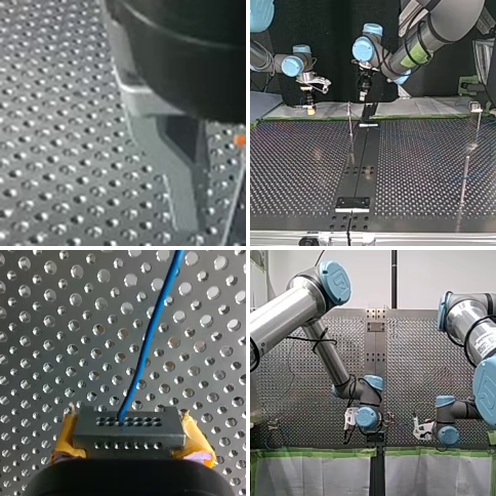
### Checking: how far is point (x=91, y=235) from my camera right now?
0.432 meters

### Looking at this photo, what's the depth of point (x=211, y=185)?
0.481 meters

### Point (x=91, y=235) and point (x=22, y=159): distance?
0.082 meters

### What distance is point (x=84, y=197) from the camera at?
0.458 meters

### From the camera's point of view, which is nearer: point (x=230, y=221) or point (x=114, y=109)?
Point (x=230, y=221)

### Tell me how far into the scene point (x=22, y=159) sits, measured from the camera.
0.487 meters

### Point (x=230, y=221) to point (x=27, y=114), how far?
0.313 meters

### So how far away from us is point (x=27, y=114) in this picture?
0.533 meters

